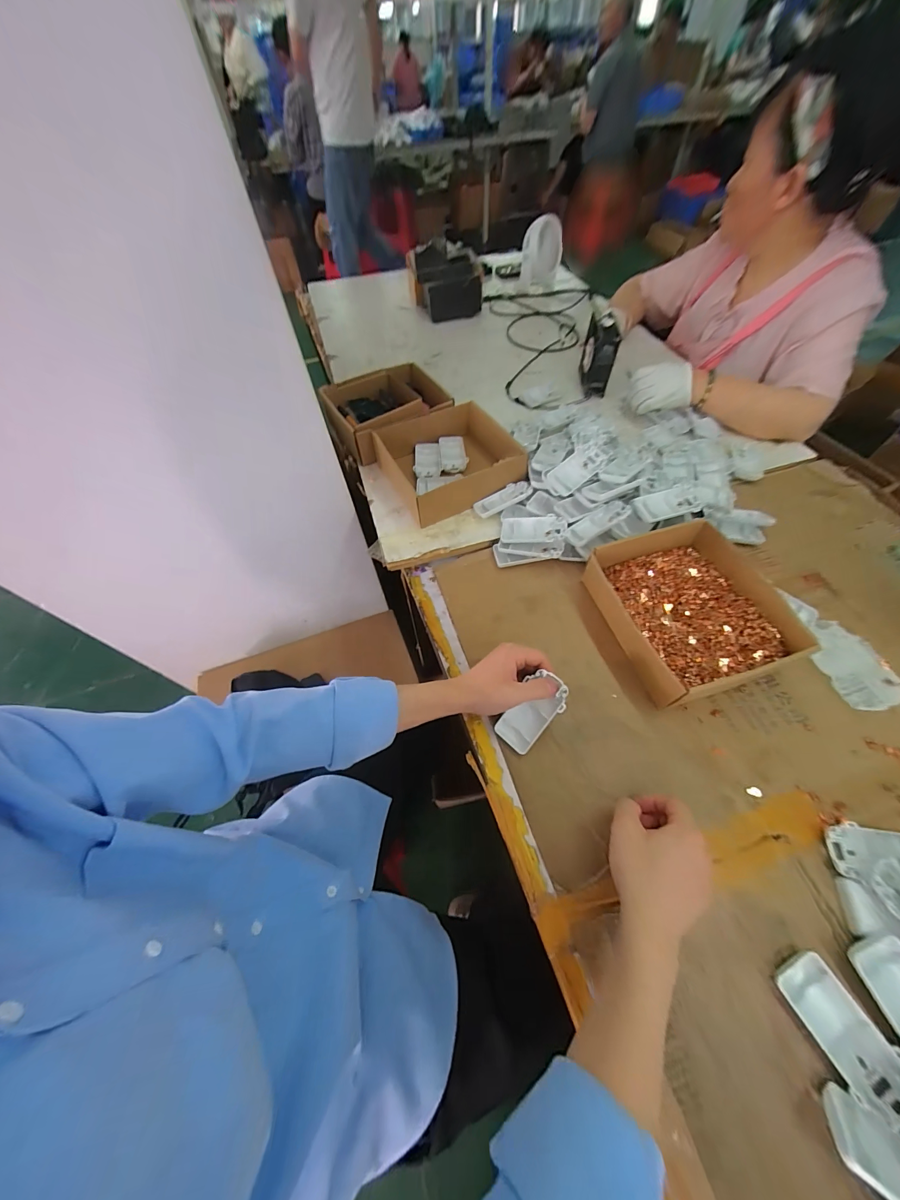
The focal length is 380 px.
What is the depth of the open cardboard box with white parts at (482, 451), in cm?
66.8
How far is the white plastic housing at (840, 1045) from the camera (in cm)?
30.9
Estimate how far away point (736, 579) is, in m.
0.462
